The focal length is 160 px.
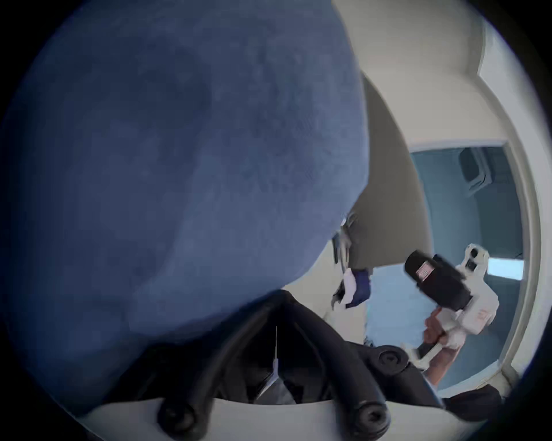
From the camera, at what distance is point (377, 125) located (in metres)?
0.77

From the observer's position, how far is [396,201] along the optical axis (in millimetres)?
705

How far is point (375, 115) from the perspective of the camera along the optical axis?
780mm

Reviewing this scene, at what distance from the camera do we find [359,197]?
31.82 inches

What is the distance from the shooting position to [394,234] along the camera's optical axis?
69.5 centimetres

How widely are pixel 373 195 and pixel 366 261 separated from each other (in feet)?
1.15

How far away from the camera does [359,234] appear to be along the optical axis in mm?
786

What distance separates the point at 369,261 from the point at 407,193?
422 mm

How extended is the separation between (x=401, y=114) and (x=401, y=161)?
43.3cm

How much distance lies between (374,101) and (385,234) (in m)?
0.89

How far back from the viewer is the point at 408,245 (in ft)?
2.14

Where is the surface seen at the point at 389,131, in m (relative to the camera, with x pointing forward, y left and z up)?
(0.735, -0.683, 0.544)

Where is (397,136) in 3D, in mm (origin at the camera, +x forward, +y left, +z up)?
(708, -721, 504)

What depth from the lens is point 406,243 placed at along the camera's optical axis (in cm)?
65.8

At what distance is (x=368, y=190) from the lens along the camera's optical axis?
787 millimetres

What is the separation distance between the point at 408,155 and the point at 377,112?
14.23 inches

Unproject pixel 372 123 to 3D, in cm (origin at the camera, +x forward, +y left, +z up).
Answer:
(79.0, -59.9, 61.0)
